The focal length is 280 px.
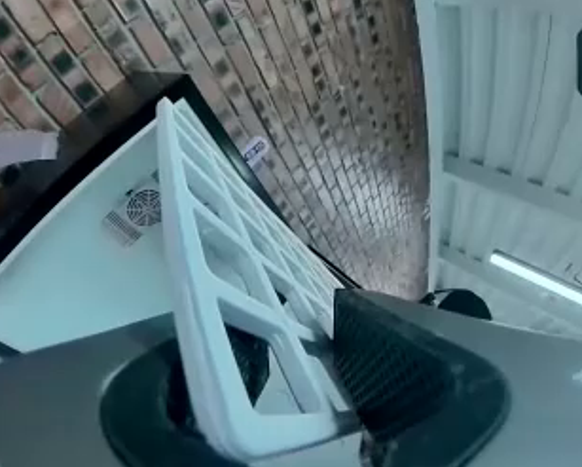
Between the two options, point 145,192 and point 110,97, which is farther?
point 145,192

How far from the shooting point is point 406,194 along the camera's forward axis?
6.126ft

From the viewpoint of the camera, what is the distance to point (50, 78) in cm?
41.3

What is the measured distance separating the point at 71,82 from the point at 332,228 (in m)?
1.18

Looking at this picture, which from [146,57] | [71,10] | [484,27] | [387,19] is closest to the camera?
[71,10]

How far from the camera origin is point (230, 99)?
0.70 metres

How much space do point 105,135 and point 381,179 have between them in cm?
142.9

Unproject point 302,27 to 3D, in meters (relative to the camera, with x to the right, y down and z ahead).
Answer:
(0.034, -0.618, 0.719)

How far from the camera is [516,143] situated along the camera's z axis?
172.3 centimetres

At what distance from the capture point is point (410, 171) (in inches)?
68.65

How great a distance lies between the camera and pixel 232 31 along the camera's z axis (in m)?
0.60

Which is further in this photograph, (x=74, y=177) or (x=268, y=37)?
(x=268, y=37)

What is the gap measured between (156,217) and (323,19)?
30.65 inches

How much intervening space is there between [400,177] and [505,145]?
1.03 metres

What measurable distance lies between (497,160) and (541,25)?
118.4cm

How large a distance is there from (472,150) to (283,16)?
2.13 m

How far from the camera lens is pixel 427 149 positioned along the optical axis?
1771 mm

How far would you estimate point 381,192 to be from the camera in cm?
158.8

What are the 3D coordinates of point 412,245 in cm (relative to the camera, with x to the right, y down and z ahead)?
(109.1, 14.0, 251.9)

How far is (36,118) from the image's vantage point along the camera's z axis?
0.44m

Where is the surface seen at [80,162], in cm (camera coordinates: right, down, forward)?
(-24.2, -7.0, 27.9)

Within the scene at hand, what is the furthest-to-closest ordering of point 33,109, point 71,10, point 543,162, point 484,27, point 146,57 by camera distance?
1. point 543,162
2. point 484,27
3. point 146,57
4. point 33,109
5. point 71,10

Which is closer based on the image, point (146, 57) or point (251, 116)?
point (146, 57)
